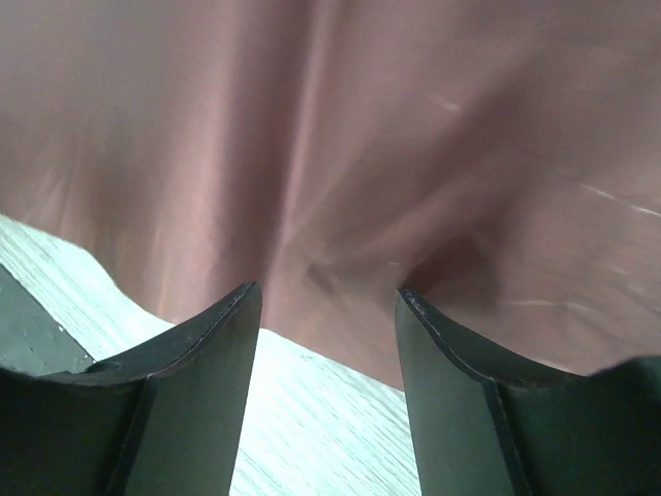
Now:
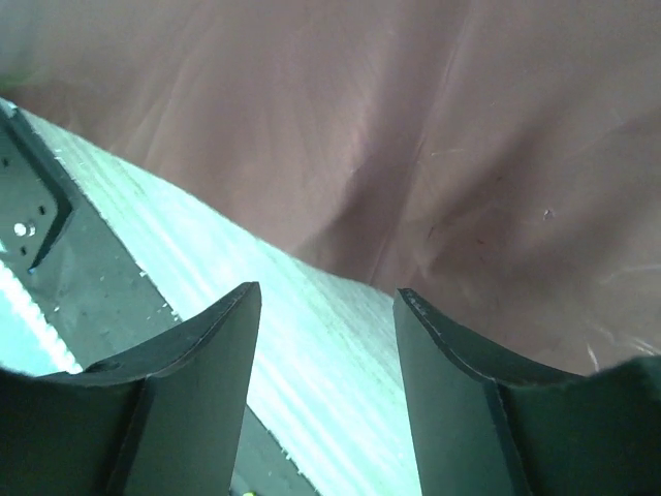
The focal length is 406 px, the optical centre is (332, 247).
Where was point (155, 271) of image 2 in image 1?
[72, 326]
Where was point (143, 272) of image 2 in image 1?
[61, 326]
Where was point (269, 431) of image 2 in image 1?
hidden
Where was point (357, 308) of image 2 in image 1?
hidden
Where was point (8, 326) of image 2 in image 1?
out of view
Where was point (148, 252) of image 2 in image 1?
[63, 309]
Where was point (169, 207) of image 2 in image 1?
[75, 269]
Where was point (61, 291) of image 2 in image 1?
out of view
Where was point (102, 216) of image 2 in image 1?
[16, 277]
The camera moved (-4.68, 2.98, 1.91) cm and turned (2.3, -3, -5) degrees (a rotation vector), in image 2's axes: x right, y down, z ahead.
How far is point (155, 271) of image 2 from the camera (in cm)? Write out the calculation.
In image 1: (72, 326)
Lens distortion: small
Without the rotation = (72, 326) rotated by (-2.3, 3, 5) degrees = (93, 319)
Parallax in x = 93 - 155 = -62 px
Pixels from centre = 93 - 332 = -239 px
Depth = (focal length * move right - pixels from centre * move ahead) / parallax = (406 * (-4.68) - (-239) * 1.91) / (-62) = (-1900.08 - (-456.49)) / (-62) = -1443.59 / (-62) = 23.3 cm
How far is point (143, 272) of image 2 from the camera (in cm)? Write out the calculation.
In image 1: (61, 326)
Lens distortion: small
Without the rotation = (61, 326) rotated by (-2.3, 3, 5) degrees = (83, 318)
Parallax in x = 83 - 143 = -60 px
Pixels from centre = 83 - 332 = -249 px
Depth = (focal length * move right - pixels from centre * move ahead) / parallax = (406 * (-4.68) - (-249) * 1.91) / (-60) = (-1900.08 - (-475.59)) / (-60) = -1424.49 / (-60) = 23.7 cm
